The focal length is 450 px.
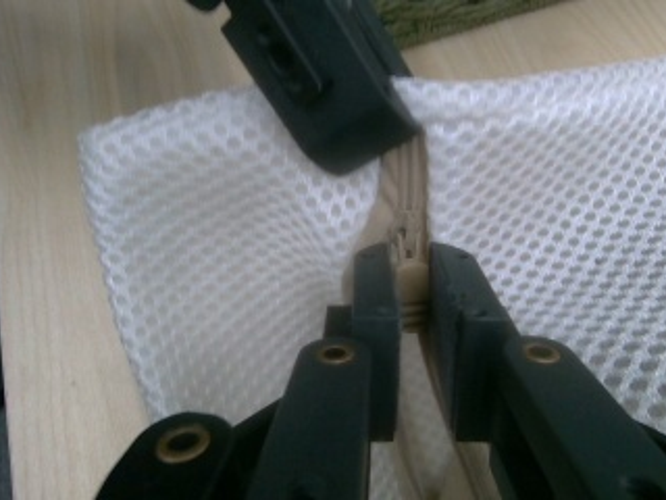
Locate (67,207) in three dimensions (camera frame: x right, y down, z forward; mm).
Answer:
(-99, -16, 176)

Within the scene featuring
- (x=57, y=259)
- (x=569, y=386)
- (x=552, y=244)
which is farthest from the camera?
(x=57, y=259)

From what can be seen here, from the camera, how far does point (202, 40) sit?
8.01 inches

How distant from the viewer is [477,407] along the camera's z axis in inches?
2.93

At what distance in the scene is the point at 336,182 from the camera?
0.385 ft

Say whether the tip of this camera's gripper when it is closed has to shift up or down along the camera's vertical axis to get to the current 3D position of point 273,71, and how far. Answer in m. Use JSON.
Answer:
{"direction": "up", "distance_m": 0.047}

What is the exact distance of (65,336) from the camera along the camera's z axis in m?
0.160

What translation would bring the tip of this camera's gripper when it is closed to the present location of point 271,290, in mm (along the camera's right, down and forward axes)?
(-32, 1, 1)

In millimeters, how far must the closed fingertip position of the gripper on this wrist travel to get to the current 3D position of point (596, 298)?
58

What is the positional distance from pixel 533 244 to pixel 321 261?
0.065 meters

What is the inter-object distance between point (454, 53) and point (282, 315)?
152 mm

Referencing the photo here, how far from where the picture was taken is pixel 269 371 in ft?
0.381

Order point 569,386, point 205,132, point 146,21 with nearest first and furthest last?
1. point 569,386
2. point 205,132
3. point 146,21

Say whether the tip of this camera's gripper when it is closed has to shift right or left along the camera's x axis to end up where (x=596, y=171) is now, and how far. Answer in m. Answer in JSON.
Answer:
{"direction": "right", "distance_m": 0.064}

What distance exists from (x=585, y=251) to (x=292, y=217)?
0.087 m

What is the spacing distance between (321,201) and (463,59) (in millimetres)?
133

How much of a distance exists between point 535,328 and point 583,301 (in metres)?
0.015

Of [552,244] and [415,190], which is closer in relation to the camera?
[415,190]

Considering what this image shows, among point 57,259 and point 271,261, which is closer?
point 271,261

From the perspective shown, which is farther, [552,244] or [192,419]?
[552,244]

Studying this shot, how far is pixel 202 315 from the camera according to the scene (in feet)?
0.366

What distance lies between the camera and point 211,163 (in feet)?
0.334

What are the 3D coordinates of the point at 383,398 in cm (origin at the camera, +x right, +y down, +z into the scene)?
(0.9, 2.5, 7.5)

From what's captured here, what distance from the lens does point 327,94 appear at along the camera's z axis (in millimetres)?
101

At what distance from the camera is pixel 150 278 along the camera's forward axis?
111 mm

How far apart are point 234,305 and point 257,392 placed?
2.4cm

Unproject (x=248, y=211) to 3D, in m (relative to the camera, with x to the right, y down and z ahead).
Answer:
(-0.019, -0.009, 0.108)
